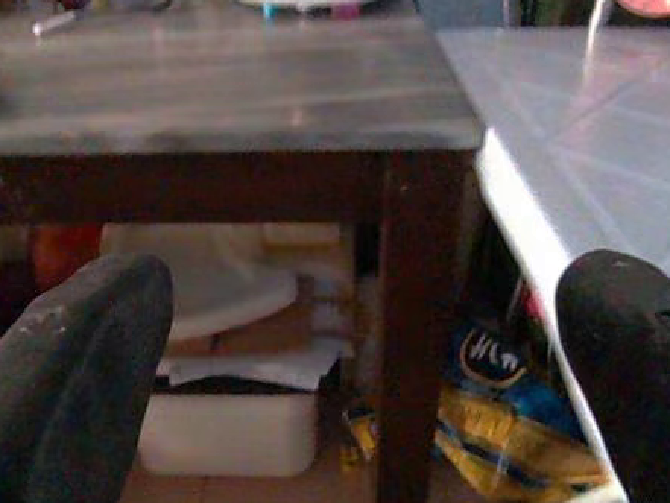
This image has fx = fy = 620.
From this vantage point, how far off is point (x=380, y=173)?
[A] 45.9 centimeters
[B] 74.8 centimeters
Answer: [A] 45.9 centimeters
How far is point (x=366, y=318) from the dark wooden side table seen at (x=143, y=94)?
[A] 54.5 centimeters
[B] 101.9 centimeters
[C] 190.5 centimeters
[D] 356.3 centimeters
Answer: [A] 54.5 centimeters
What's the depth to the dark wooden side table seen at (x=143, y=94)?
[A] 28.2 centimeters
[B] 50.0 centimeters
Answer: [B] 50.0 centimeters
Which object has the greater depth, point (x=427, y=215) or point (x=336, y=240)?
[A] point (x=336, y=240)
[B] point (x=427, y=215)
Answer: [A] point (x=336, y=240)
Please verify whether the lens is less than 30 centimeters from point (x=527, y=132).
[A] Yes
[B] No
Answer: [B] No
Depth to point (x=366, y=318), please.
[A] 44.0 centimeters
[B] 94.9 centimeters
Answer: [B] 94.9 centimeters
